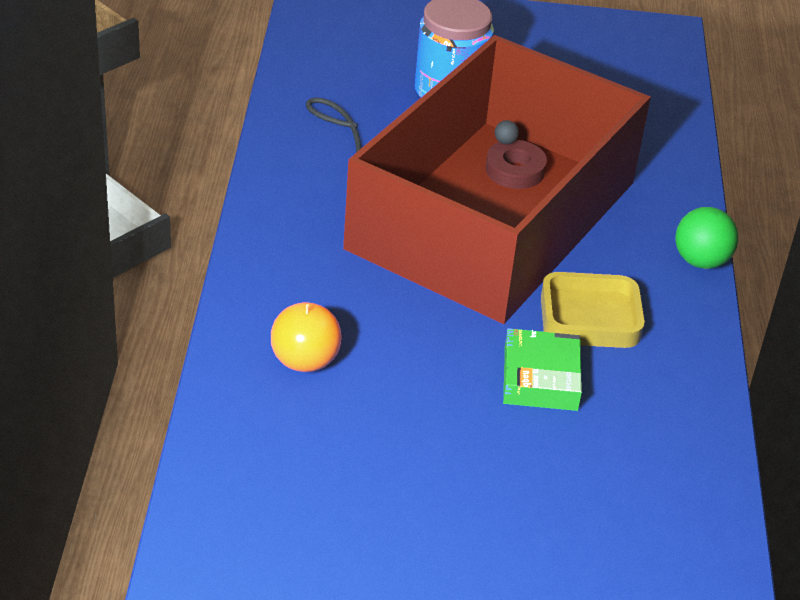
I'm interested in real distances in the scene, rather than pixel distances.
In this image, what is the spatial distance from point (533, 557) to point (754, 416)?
1186 millimetres

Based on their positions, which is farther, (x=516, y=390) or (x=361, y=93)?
(x=361, y=93)

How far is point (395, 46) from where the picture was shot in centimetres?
206.4

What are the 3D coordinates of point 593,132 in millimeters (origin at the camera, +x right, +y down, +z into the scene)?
(220, -191, 1866)

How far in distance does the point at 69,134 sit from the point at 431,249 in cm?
68.4

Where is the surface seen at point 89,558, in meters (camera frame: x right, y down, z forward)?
(-0.451, 0.376, 2.382)

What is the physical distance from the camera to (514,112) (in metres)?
1.91

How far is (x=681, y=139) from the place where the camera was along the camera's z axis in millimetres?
1955

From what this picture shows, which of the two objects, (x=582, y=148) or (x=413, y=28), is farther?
(x=413, y=28)

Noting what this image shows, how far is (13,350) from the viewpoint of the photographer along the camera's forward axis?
196.8 centimetres

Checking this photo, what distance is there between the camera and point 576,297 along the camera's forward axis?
5.650 ft

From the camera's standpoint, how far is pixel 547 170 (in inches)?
74.24

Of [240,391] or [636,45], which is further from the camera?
[636,45]

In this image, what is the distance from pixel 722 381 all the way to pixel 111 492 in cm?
114.7

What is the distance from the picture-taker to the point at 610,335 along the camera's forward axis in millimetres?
1662

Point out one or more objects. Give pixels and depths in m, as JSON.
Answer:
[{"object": "jar", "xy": [449, 38], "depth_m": 1.902}]

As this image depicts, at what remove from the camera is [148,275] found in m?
2.85

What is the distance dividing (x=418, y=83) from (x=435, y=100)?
0.18 m
